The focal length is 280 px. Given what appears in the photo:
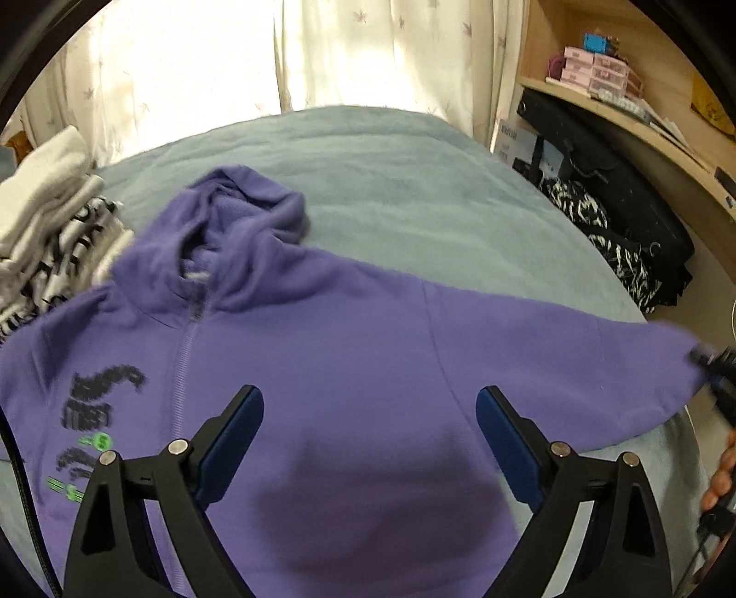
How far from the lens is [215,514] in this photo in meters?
0.134

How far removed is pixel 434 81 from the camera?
0.762m

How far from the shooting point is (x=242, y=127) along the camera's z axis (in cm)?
71.3

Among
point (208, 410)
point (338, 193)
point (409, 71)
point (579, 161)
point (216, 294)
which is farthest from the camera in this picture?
point (409, 71)

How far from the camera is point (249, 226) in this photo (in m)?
0.244

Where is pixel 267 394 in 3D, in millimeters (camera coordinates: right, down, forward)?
(-74, 62, 197)

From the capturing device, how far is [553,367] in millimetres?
205

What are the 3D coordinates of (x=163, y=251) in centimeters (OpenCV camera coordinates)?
(-21.3, -6.3, 23.7)

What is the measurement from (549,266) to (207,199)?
464 mm

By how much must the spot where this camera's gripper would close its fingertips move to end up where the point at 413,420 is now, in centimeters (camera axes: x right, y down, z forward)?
(3.3, 4.1, 5.4)

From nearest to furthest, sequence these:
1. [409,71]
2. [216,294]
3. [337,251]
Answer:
1. [216,294]
2. [337,251]
3. [409,71]

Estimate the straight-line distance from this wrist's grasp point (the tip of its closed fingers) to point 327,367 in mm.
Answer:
89

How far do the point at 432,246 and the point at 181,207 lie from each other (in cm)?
33.7

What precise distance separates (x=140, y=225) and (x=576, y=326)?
0.650m

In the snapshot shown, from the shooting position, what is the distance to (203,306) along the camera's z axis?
9.71 inches

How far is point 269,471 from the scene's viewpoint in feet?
0.526

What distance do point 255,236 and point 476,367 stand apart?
223 mm

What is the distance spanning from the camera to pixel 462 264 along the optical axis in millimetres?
308

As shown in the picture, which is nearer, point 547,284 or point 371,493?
point 371,493

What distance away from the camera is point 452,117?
0.847 meters

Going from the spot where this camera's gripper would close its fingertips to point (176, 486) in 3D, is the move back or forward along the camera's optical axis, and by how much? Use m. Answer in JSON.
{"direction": "back", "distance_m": 0.083}

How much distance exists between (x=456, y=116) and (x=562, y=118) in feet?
1.360

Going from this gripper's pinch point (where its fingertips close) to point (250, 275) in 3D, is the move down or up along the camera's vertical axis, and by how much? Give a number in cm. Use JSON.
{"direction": "up", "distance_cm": 6.8}

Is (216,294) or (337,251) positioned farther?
(337,251)

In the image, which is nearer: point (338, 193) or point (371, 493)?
point (371, 493)

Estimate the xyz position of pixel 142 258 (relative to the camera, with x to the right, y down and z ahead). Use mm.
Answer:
(-237, -57, 227)

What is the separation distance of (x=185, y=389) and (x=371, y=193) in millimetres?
358
